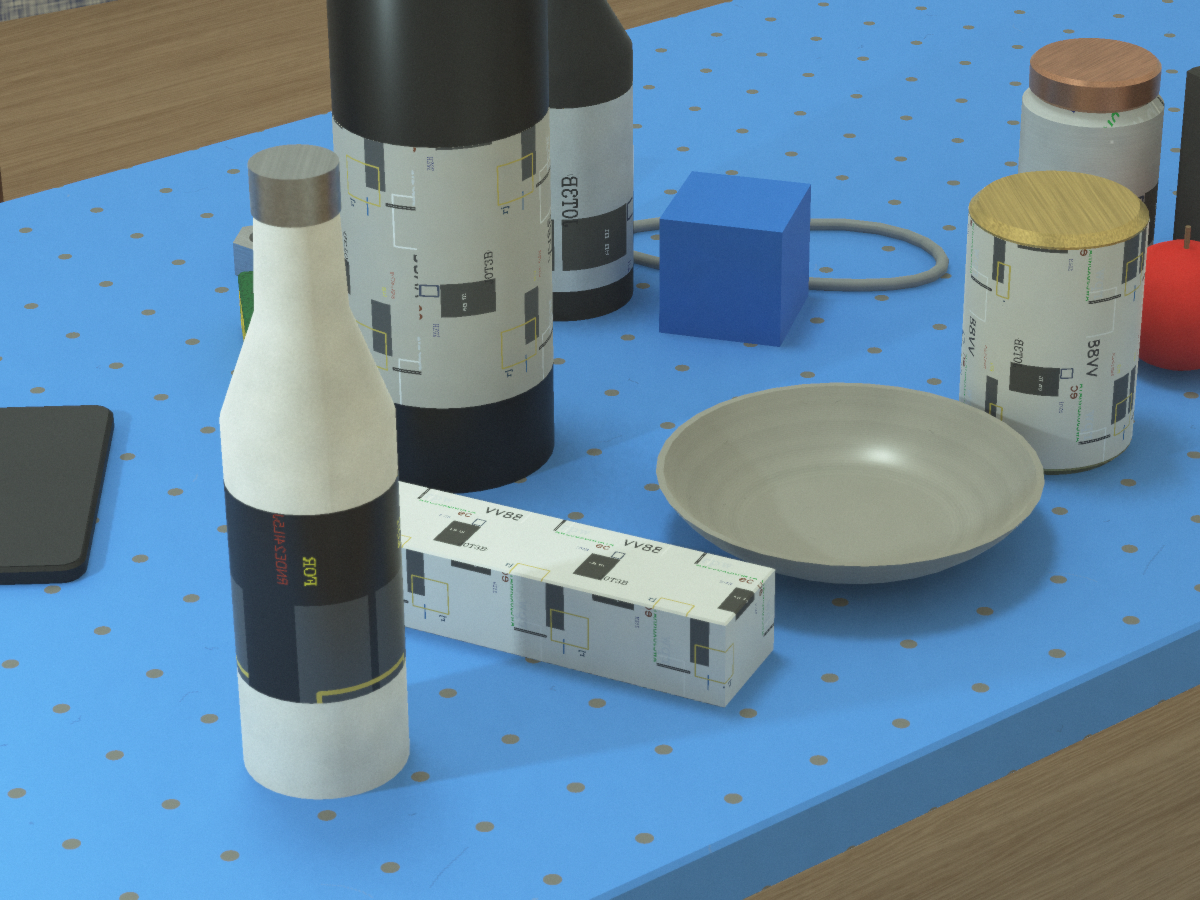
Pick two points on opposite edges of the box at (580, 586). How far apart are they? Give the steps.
Physical size: about 5.6 cm
Edges: (562, 666), (595, 527)
Apparent size = sqrt((595 - 562)^2 + (666 - 527)^2) = 143 px
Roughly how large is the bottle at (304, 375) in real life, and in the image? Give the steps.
Physical size: about 23.6 cm
Edges: (289, 145), (332, 798)
Apparent size = sqrt((332 - 289)^2 + (798 - 145)^2) = 654 px
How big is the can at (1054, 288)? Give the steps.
Physical size: about 12.7 cm
Edges: (1045, 474), (1060, 171)
Apparent size = sqrt((1060 - 1045)^2 + (474 - 171)^2) = 303 px
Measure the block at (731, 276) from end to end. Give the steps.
Physical size: about 7.8 cm
Edges: (725, 339), (742, 177)
Apparent size = sqrt((742 - 725)^2 + (339 - 177)^2) = 163 px
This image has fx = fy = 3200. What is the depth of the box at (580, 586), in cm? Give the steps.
Depth = focal length * physical size / apparent size = 3200 * 5.6 / 143 = 125.3 cm
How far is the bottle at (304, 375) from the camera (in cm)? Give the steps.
Depth = focal length * physical size / apparent size = 3200 * 23.6 / 654 = 115.5 cm
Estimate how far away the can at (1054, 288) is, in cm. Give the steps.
Depth = focal length * physical size / apparent size = 3200 * 12.7 / 303 = 134.1 cm
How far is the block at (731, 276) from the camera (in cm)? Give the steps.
Depth = focal length * physical size / apparent size = 3200 * 7.8 / 163 = 153.1 cm
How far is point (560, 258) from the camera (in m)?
1.462
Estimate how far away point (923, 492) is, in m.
1.321
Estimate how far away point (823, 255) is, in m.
1.540
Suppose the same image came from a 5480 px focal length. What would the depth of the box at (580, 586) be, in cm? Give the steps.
Depth = focal length * physical size / apparent size = 5480 * 5.6 / 143 = 214.6 cm
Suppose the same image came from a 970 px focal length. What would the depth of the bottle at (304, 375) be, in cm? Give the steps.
Depth = focal length * physical size / apparent size = 970 * 23.6 / 654 = 35.0 cm
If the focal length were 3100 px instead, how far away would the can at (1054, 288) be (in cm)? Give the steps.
Depth = focal length * physical size / apparent size = 3100 * 12.7 / 303 = 129.9 cm
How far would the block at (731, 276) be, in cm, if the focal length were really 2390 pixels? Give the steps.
Depth = focal length * physical size / apparent size = 2390 * 7.8 / 163 = 114.4 cm
